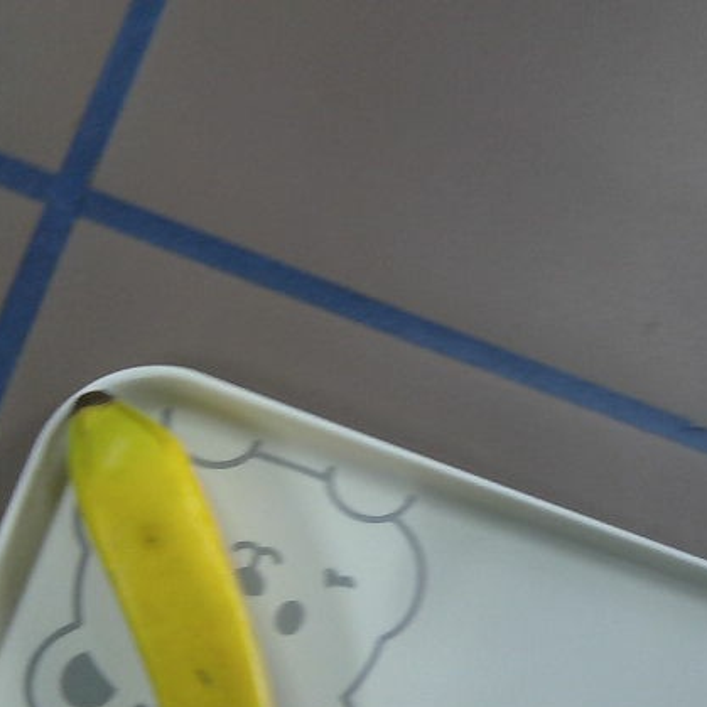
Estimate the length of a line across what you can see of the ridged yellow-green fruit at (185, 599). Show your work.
Physical size ≈ 2.9 cm
Opposite edges: (127, 618), (236, 583)
Size in the image = √((236 − 127)² + (618 − 583)²) = 114 px
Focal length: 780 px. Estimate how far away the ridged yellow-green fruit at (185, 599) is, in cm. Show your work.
Distance = focal length × physical size / size in the image = 780 × 2.9 / 114 = 19.8 cm
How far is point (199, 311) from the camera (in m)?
0.247
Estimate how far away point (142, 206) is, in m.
0.245
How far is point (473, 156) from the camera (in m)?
0.277
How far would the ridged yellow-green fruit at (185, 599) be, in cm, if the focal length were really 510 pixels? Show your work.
Distance = focal length × physical size / size in the image = 510 × 2.9 / 114 = 13.0 cm
